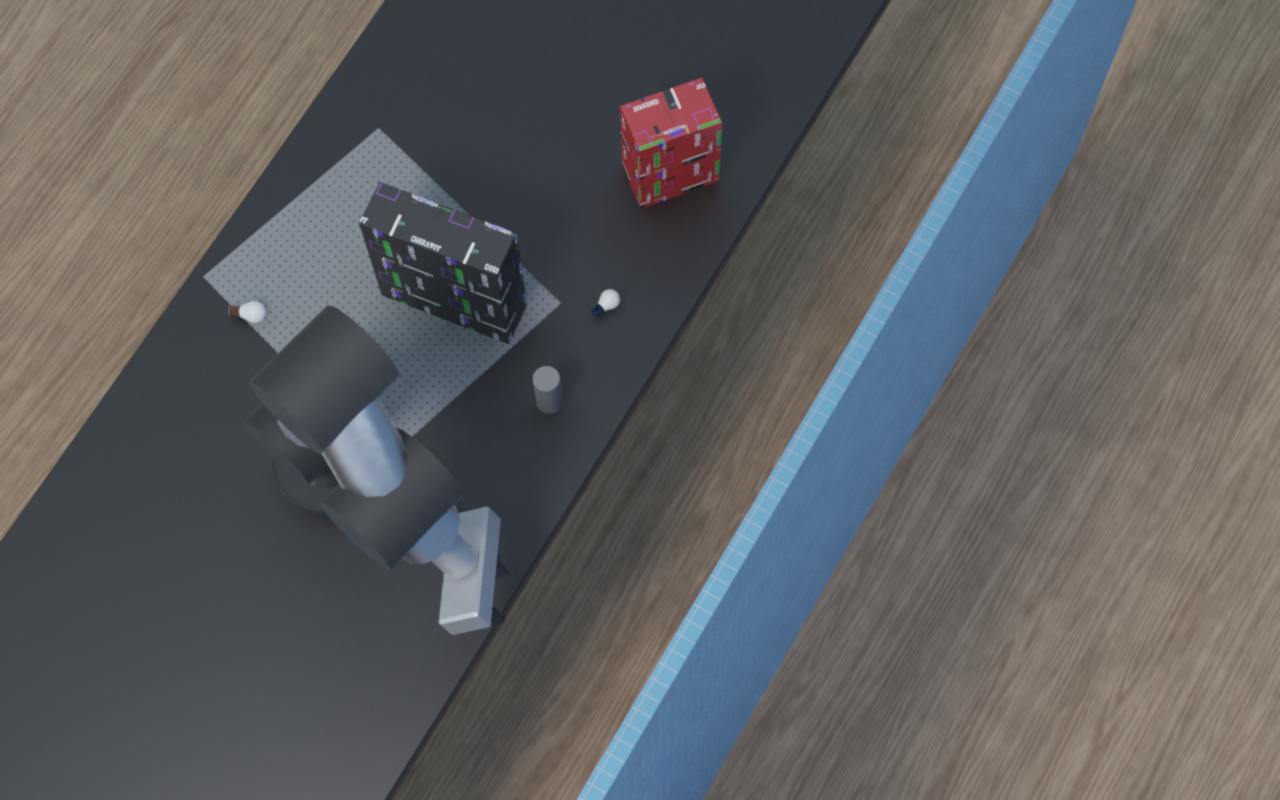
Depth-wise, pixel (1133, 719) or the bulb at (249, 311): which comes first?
the bulb at (249, 311)
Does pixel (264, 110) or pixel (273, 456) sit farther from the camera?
pixel (264, 110)
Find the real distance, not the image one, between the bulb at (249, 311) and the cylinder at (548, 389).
1.3 feet
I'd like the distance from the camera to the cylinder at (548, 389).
8.3 feet
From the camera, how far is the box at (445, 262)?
8.1 feet
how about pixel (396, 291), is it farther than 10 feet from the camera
nope
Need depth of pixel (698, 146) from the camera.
8.5 feet
